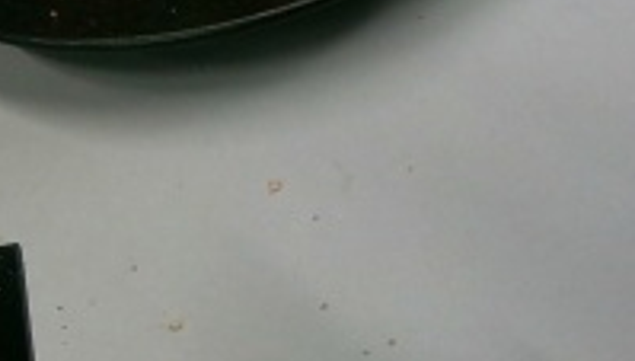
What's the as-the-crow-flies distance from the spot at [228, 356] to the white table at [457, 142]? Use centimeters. 7.1 centimeters
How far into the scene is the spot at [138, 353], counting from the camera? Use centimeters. 14.1 centimeters
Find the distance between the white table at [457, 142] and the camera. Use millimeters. 162 millimeters
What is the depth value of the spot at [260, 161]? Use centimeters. 16.8 centimeters
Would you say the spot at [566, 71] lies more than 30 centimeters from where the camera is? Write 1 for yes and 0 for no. 0
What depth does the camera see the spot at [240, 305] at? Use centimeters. 14.4 centimeters
